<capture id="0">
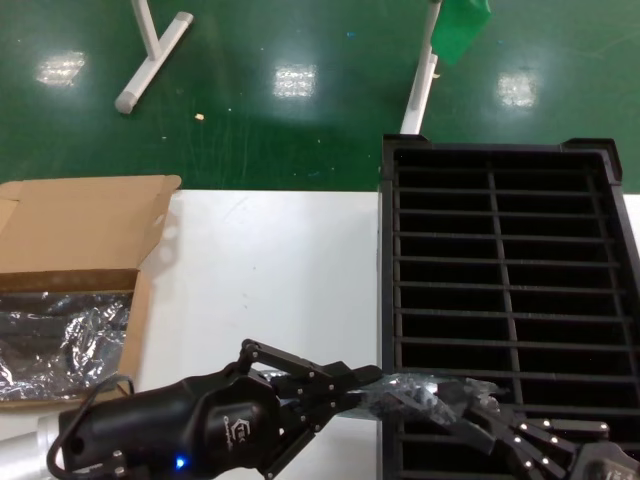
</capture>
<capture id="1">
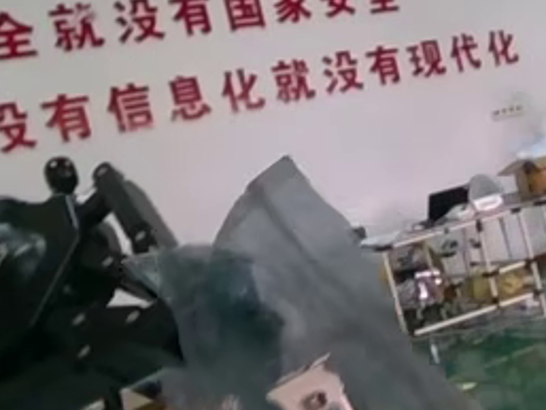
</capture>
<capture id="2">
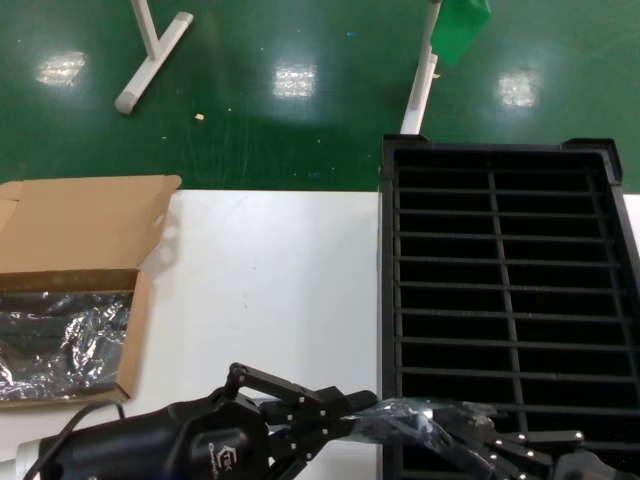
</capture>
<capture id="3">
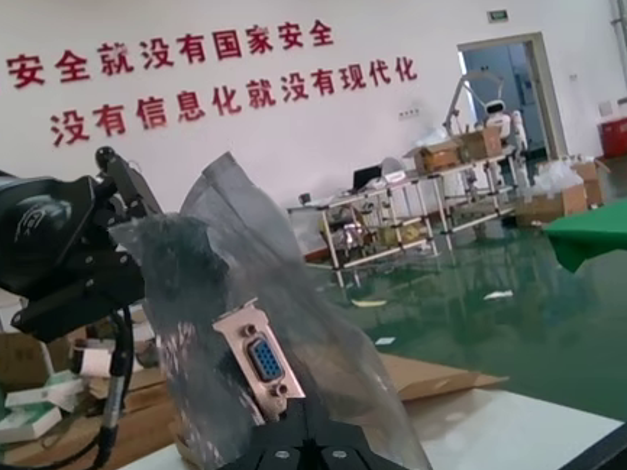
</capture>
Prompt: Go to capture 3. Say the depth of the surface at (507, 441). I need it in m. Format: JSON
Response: {"value_m": 0.74}

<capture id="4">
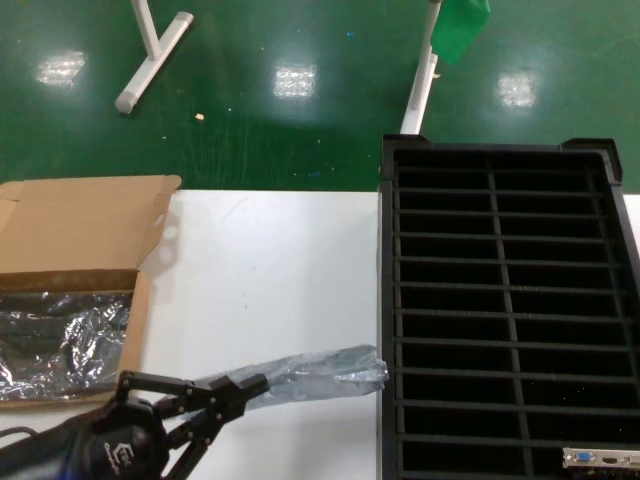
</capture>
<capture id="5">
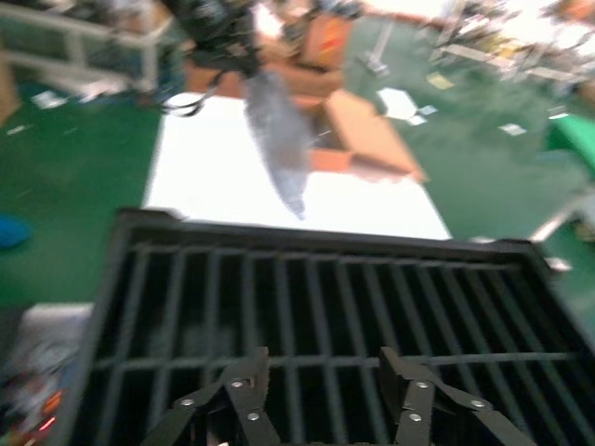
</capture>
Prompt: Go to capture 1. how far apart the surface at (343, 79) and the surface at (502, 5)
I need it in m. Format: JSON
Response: {"value_m": 1.50}

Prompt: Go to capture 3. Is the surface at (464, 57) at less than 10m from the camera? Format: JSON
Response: {"value": true}

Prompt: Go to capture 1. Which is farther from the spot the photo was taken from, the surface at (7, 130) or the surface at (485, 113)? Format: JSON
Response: {"value": "surface at (485, 113)"}

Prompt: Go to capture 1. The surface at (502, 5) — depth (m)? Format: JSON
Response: {"value_m": 6.25}

